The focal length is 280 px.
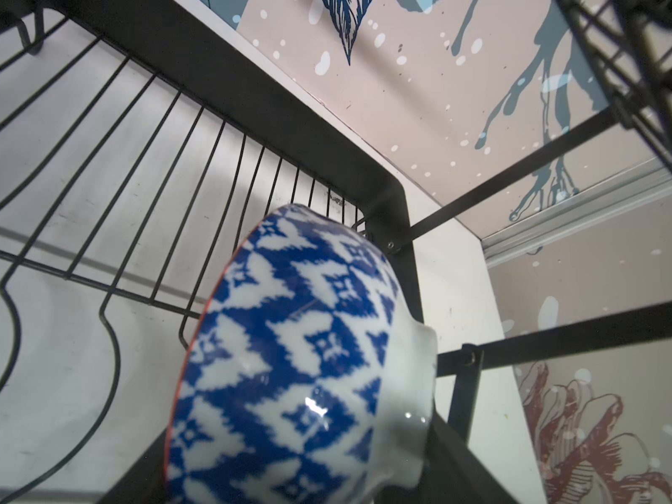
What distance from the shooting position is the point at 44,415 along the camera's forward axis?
99 millimetres

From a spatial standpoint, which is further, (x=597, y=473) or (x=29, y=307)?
(x=597, y=473)

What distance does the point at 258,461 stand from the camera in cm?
5.7

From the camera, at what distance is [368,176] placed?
0.27m

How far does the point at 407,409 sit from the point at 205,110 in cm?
23.7

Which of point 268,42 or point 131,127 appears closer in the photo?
point 131,127

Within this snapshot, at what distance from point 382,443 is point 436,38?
0.43 metres

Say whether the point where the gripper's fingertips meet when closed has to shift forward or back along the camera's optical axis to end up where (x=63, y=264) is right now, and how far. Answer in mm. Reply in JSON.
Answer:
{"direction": "forward", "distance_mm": 25}

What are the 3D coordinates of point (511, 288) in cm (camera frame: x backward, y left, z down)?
(-56.3, -32.0, 6.3)

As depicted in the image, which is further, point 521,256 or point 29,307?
point 521,256

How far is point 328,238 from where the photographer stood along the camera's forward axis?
85 mm

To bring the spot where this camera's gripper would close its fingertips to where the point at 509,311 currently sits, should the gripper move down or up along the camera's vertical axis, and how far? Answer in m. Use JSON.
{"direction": "down", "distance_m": 0.051}

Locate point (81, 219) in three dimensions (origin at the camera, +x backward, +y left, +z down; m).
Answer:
(-0.130, 0.129, -0.015)

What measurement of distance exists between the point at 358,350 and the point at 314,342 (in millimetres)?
11

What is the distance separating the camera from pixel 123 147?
16.1cm

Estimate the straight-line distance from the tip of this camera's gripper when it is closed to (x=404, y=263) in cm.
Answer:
15.7

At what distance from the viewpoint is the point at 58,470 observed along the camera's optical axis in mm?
91

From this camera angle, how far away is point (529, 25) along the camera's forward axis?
35.5 centimetres

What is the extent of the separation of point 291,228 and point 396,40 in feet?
1.27

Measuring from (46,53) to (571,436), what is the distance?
656 mm

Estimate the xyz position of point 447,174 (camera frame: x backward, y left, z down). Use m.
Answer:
(-0.508, -0.188, -0.124)

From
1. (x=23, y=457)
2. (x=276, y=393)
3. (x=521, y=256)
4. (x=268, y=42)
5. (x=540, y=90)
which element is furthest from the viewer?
(x=521, y=256)

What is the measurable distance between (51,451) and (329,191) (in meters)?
0.23

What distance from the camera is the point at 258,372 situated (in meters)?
0.06

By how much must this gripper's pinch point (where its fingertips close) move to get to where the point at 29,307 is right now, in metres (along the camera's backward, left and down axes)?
(-0.012, 0.121, -0.028)

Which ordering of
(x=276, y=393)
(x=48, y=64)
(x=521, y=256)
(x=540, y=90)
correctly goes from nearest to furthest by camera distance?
(x=276, y=393) → (x=48, y=64) → (x=540, y=90) → (x=521, y=256)

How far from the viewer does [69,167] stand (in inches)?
5.33
